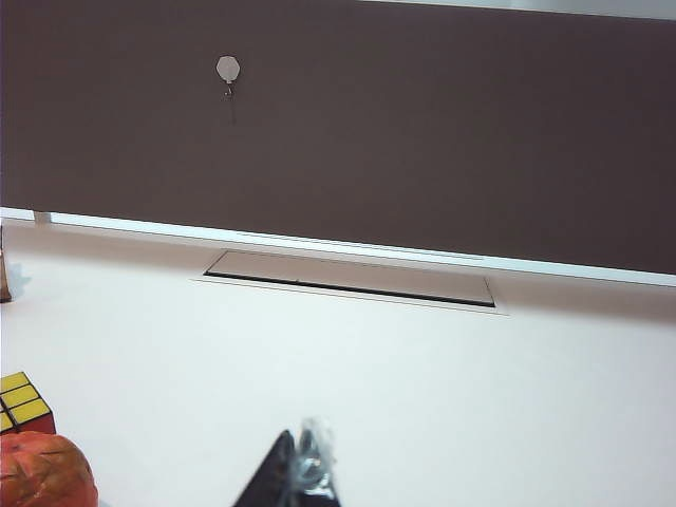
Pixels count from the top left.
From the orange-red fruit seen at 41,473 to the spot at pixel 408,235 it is 0.549 metres.
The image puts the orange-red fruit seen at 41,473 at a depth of 0.231 metres.
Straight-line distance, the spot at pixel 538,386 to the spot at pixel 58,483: 0.378 metres.
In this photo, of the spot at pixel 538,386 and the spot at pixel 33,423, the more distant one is the spot at pixel 538,386.
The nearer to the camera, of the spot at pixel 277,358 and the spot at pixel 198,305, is the spot at pixel 277,358.
